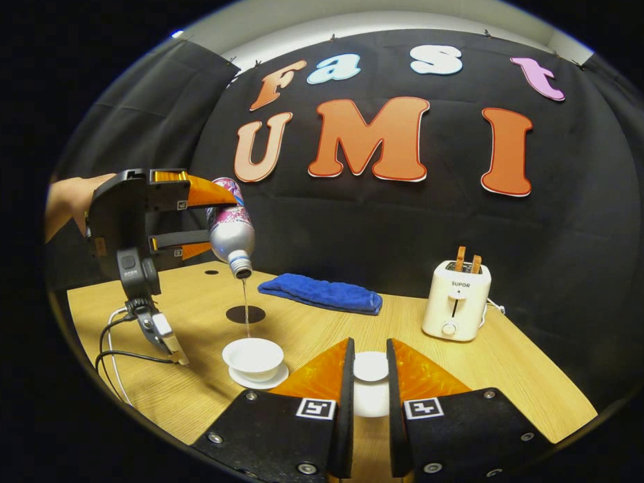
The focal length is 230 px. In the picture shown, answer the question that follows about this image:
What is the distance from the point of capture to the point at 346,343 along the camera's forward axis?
136 mm

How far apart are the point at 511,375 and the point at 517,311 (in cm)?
33.9

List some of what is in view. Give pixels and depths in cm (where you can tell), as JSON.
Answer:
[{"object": "folded blue towel", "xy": [321, 293], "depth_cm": 60.1}, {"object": "wooden table", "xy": [531, 377]}, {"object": "white toaster", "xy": [455, 301], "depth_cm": 32.7}]

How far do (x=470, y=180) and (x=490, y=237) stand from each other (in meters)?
0.17

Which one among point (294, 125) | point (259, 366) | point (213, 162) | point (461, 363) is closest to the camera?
point (259, 366)

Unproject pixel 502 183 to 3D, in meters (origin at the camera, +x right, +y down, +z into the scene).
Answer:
(0.430, -0.171, 0.388)

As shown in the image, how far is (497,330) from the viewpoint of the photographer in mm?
334

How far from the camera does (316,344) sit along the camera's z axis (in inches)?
14.97

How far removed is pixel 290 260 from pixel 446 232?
1.716 feet

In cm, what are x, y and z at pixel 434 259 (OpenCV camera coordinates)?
(30.1, 5.4, 53.5)

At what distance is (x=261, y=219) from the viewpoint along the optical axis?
2.711ft

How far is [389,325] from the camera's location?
450 millimetres

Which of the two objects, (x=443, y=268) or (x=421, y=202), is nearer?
(x=443, y=268)

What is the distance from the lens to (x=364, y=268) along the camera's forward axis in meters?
0.65

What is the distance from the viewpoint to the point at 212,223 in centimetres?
27.0

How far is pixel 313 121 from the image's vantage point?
66.8 cm

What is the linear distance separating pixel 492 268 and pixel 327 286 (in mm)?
487

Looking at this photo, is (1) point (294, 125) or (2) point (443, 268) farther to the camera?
(1) point (294, 125)
